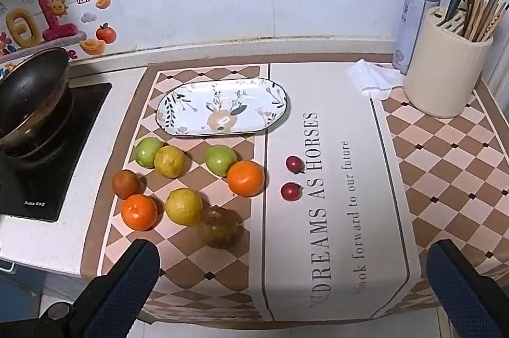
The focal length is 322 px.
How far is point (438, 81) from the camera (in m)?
0.580
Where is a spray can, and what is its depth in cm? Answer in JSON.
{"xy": [417, 21], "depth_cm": 61.0}
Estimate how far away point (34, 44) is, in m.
0.666
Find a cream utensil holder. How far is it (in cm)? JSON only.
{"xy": [446, 68], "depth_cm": 54.8}
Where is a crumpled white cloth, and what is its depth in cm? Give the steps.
Position in the image: (373, 78)
Edge pixels: (347, 73), (396, 87)
Size in pixels = sqrt((396 - 347)^2 + (87 - 73)^2) = 51 px
Real size: about 11.6 cm
Distance from the camera = focal length * real size / size in pixels = 322 * 11.6 / 51 = 73.2 cm
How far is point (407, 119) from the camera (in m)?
0.639
